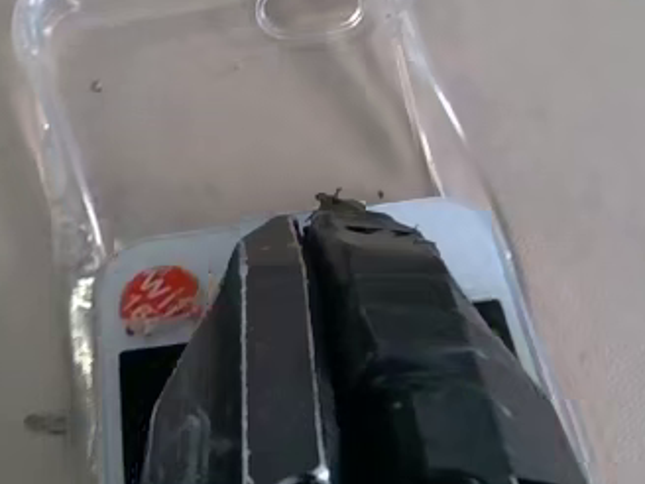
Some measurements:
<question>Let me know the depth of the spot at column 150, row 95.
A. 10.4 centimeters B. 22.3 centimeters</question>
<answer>A.</answer>
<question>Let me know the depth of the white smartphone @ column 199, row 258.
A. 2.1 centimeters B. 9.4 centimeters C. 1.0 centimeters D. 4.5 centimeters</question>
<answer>B.</answer>
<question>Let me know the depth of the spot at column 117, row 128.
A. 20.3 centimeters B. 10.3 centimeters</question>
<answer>B.</answer>
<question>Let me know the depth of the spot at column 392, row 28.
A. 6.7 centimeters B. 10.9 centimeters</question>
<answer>B.</answer>
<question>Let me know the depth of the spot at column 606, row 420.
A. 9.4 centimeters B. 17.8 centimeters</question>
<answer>A.</answer>
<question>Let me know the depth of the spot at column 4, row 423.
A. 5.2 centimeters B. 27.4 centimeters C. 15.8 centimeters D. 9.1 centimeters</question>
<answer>D.</answer>
